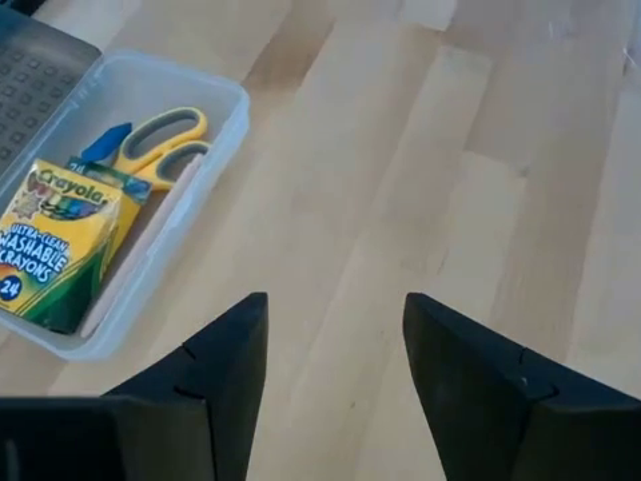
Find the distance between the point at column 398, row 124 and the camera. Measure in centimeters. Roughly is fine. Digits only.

34

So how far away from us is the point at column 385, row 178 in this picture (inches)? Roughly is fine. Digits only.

13

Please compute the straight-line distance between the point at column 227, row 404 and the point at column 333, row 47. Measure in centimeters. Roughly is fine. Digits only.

37

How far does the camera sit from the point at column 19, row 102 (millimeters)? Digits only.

353

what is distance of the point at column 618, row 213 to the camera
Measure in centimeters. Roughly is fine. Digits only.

31

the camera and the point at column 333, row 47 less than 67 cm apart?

yes

